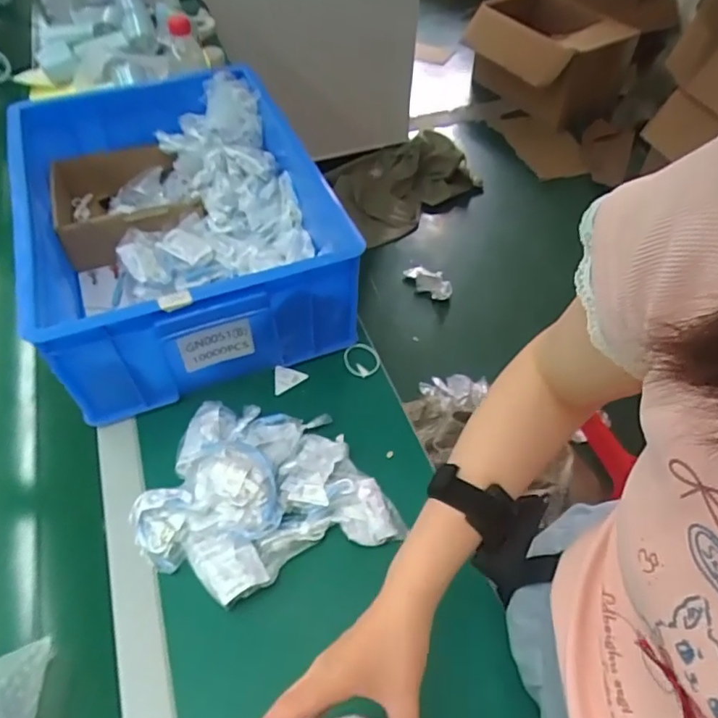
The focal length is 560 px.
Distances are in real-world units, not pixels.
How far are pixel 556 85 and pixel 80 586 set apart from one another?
2.529 meters

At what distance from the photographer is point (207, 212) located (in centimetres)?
76.5

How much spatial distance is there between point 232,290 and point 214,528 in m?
0.229

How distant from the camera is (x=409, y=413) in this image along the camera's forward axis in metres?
1.421

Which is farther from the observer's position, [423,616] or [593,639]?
[423,616]

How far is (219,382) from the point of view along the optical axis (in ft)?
2.176

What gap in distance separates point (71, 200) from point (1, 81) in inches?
18.07

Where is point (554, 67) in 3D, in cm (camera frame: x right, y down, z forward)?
(86.3, -129.0, 248.5)

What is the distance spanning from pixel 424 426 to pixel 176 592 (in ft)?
3.043

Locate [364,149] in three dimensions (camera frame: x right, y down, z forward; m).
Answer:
(0.019, -0.793, 2.128)

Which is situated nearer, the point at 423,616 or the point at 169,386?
the point at 423,616

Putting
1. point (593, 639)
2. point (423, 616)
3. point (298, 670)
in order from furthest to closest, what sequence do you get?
point (298, 670) → point (423, 616) → point (593, 639)

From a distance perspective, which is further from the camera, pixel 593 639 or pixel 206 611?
pixel 206 611

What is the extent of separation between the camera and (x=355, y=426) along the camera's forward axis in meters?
0.640

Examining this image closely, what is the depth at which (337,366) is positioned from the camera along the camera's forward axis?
69.8 centimetres

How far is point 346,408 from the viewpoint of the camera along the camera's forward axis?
660 millimetres

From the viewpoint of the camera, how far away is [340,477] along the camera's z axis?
1.935 ft

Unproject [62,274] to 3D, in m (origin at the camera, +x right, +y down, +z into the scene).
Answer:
(-0.371, -0.105, 0.702)

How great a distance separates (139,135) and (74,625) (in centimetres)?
94.5

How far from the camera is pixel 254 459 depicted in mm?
584

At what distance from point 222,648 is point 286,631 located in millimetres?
58

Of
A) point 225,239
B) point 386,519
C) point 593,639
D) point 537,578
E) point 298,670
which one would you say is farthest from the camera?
point 225,239

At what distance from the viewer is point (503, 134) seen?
2608mm
